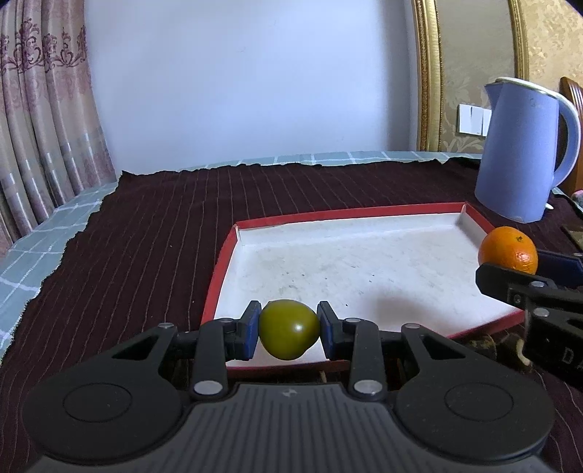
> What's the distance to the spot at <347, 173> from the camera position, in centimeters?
51.7 cm or so.
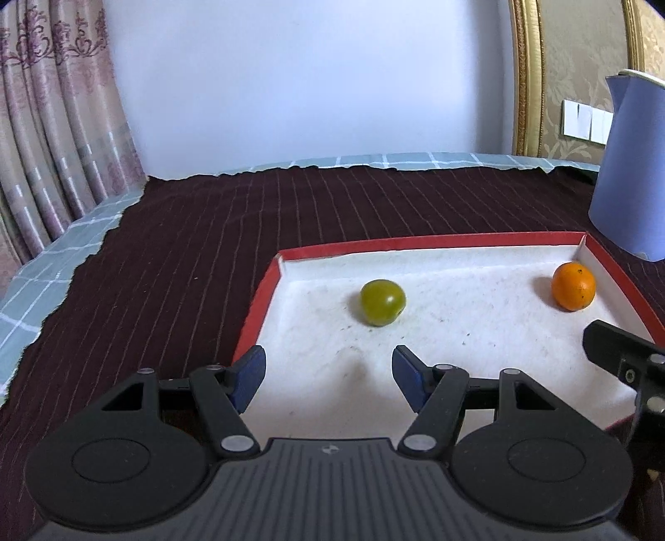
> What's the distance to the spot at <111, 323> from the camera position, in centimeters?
26.8 cm or so.
